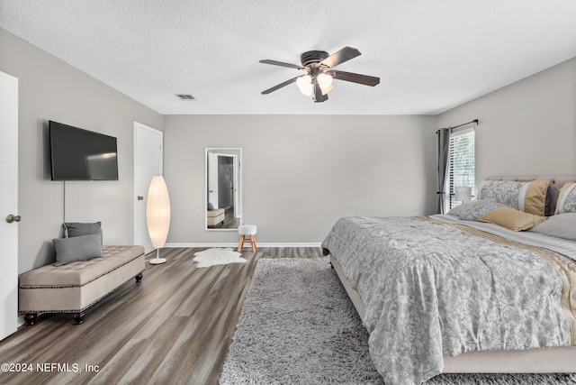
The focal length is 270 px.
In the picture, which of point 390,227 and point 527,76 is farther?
point 527,76

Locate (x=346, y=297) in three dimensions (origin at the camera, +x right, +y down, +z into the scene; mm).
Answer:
(632, 1129, 2904)

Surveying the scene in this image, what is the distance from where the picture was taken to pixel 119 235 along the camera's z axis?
3.97 meters

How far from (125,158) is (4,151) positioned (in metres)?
1.93

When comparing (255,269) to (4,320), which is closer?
(4,320)

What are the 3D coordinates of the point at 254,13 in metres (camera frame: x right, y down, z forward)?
(-0.26, -1.40, 2.12)

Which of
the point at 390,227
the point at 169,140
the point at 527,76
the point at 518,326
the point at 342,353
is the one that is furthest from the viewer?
the point at 169,140

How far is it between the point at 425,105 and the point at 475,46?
2.09 m

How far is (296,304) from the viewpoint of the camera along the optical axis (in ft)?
9.11

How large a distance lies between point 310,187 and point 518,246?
369 centimetres

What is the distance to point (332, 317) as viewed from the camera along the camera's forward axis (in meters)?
2.50

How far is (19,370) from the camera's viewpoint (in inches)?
72.1

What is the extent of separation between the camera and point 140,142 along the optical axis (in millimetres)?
4531

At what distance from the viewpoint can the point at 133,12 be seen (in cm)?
212

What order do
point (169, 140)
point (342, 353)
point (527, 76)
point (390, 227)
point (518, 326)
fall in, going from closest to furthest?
point (518, 326) → point (342, 353) → point (390, 227) → point (527, 76) → point (169, 140)

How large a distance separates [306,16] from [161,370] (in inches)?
111

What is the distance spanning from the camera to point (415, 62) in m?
3.03

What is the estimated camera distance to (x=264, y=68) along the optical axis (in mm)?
3143

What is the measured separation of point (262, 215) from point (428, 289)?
4.03 m

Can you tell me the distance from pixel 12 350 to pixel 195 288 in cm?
156

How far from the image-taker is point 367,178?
5430mm

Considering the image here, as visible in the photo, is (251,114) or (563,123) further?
(251,114)

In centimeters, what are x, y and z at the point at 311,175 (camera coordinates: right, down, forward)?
(48, -34, 540)
